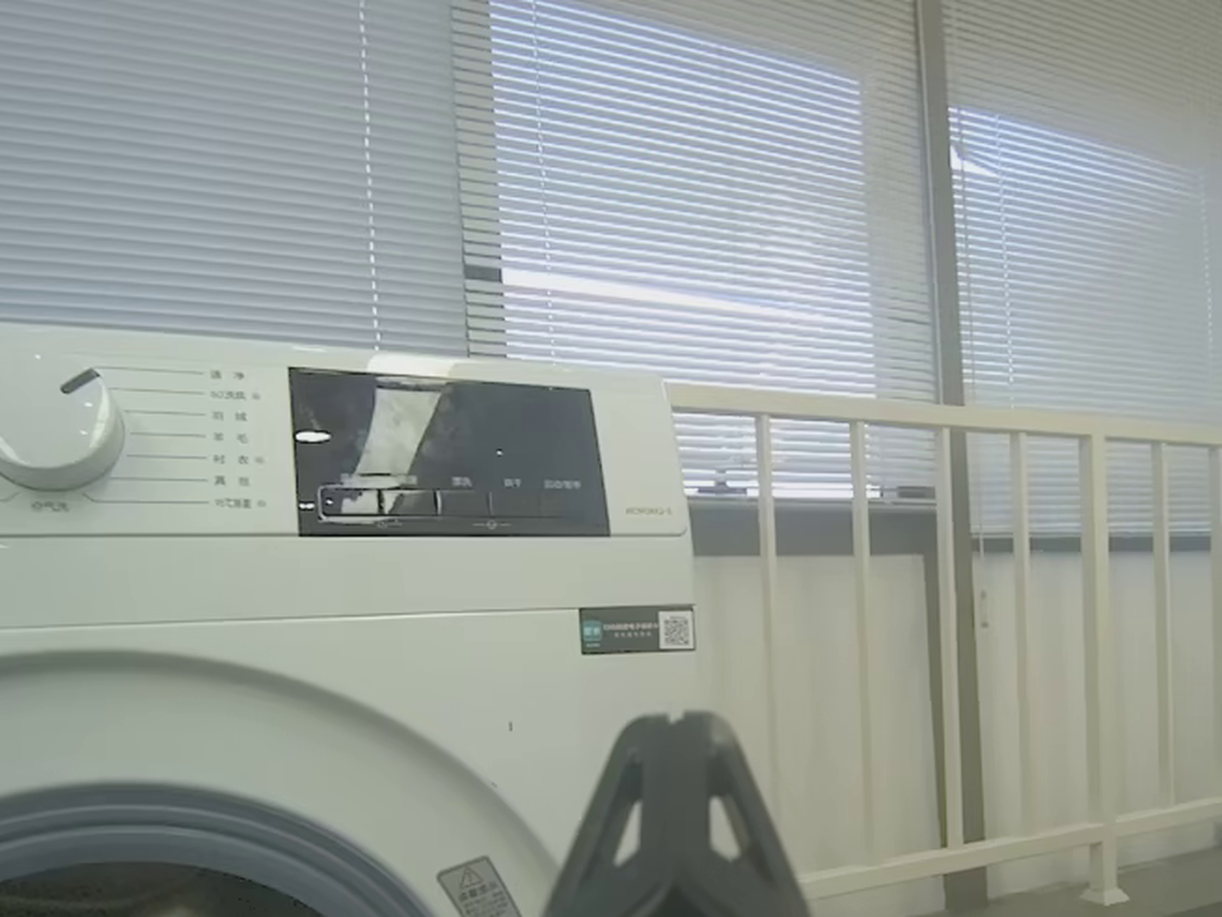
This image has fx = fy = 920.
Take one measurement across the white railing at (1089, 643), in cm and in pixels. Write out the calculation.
Real size ≈ 76.3 cm
Edges: (1086, 854), (1094, 416)
Apparent size = sqrt((1094 - 1086)^2 + (854 - 416)^2) = 438 px
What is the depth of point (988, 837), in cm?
159.4
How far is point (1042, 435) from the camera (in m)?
1.517
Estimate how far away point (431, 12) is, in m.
1.273
